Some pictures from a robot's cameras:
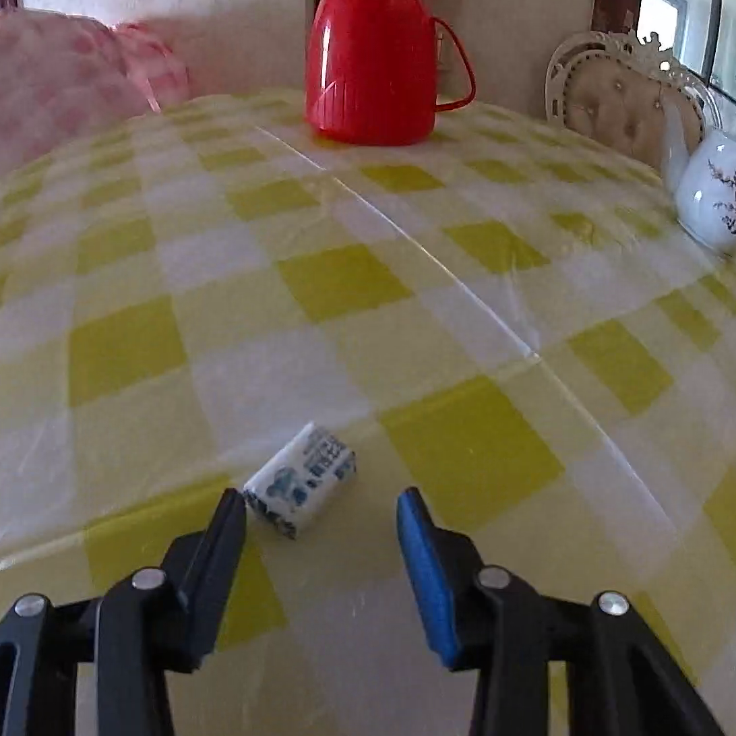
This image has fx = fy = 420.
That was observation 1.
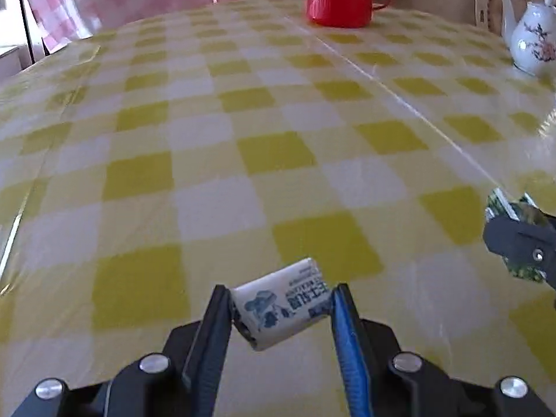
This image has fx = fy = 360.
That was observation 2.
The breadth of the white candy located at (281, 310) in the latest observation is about 2.2 cm.
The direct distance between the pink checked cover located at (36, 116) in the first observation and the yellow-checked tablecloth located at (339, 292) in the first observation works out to 90.0 cm.
